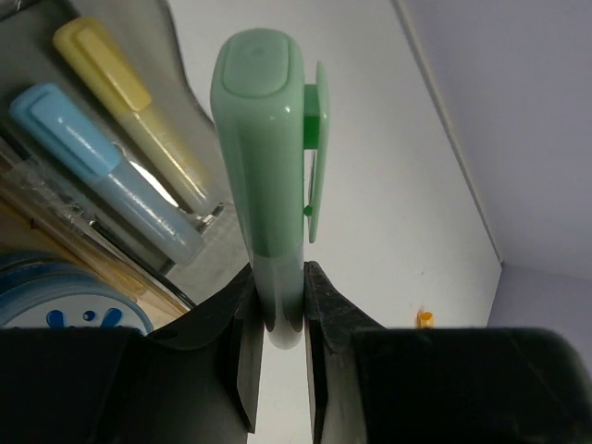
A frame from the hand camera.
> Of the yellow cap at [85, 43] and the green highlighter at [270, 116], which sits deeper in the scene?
My answer is the yellow cap.
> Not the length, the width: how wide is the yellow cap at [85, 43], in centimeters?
2.2 centimeters or so.
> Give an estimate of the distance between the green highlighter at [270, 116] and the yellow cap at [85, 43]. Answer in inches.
It comes to 6.0 inches.
